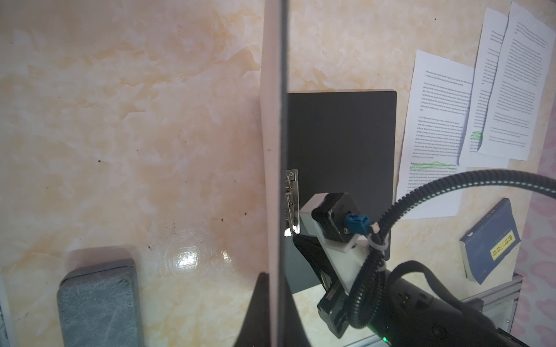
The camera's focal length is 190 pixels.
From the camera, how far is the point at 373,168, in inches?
13.8 in.
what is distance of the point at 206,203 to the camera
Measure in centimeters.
26.5 cm.
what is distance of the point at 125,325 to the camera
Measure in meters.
0.226 m.
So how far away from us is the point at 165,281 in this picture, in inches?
10.4 in.
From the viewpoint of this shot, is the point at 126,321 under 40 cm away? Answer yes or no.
Yes.
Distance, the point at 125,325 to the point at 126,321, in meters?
0.004 m.
